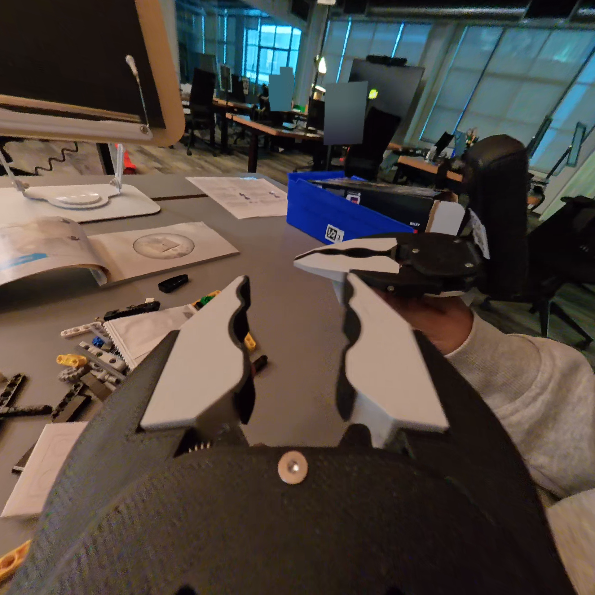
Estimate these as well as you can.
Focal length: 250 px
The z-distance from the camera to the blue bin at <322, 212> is 48.8 cm.
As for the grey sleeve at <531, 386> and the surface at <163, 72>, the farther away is the surface at <163, 72>.
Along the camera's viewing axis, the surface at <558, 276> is 159.4 cm out.
